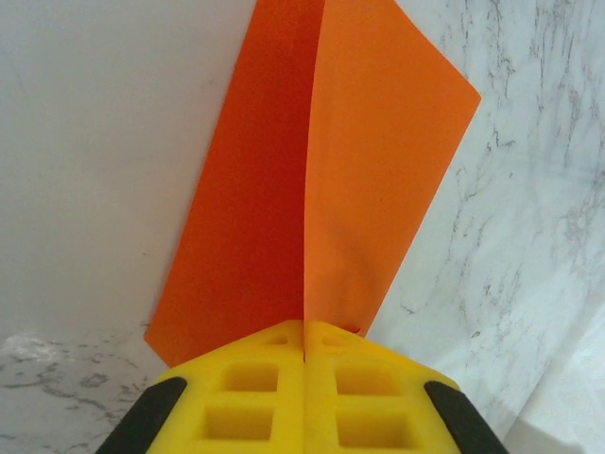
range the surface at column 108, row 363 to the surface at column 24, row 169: 0.050 m
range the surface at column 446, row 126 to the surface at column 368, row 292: 0.072 m
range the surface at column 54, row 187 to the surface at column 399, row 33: 0.099 m
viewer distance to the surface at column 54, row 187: 0.069 m
